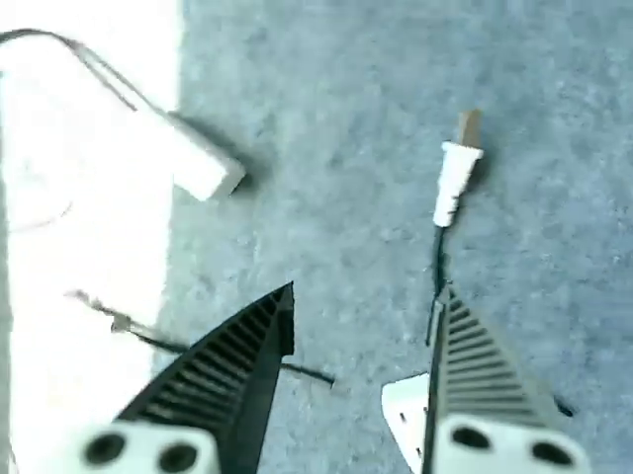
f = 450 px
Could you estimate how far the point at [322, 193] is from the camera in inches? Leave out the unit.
9
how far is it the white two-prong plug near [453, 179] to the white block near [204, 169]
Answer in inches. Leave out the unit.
4
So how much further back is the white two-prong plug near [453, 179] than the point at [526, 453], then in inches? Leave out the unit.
5
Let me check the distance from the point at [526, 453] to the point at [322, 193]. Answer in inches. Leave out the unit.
7
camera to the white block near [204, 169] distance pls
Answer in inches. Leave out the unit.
8
